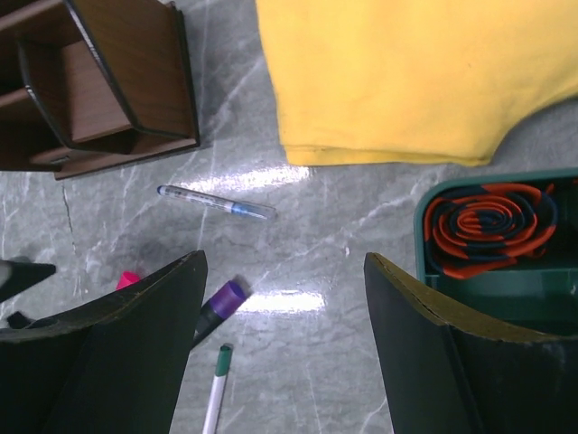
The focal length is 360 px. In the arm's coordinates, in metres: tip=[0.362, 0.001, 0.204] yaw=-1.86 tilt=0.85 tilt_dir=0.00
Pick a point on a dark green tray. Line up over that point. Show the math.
Dark green tray: at (533, 294)
Where the gripper would land: (356, 221)
Offset right in the picture: about 0.147 m
Offset up in the picture: about -0.056 m
Picture right, in the arm's axes = (cos(yaw), sin(yaw)) = (cos(-1.86), sin(-1.86)) = (-0.285, -0.958)
Picture up, in the arm's axes = (-sin(yaw), cos(yaw)) = (0.958, -0.285)
Move = offset right * picture right + offset up * picture up = 0.147 * (-0.285, -0.958) + (-0.056) * (0.958, -0.285) = (-0.096, -0.125) m
Target = tip + move = (0.362, 0.001) + (-0.096, -0.125) = (0.266, -0.124) m
Distance to move = sqrt((-0.096)^2 + (-0.125)^2) = 0.158 m
Lined up already (within 0.02 m)? 0.158 >= 0.02, so no
